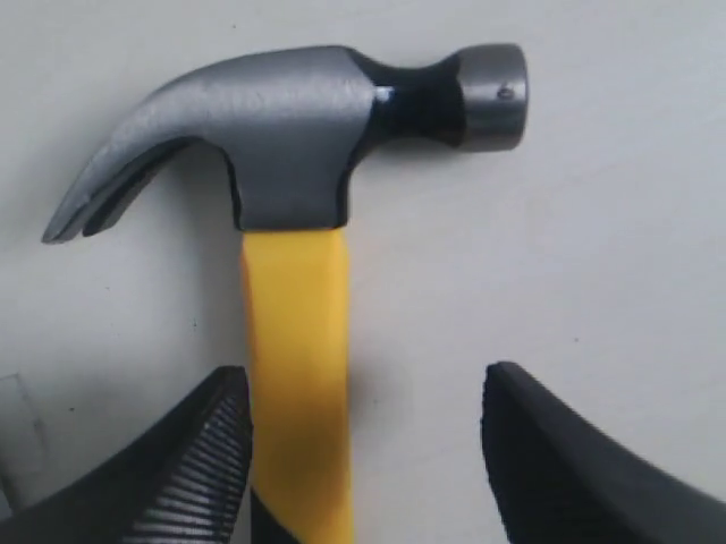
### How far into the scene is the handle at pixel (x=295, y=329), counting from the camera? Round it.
About 13 centimeters.

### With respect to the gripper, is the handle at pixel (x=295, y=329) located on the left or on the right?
Left.

